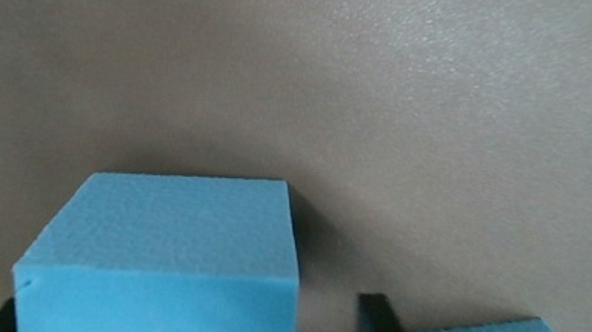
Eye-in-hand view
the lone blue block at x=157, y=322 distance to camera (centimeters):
12.0
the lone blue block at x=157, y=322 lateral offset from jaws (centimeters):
left 0.6
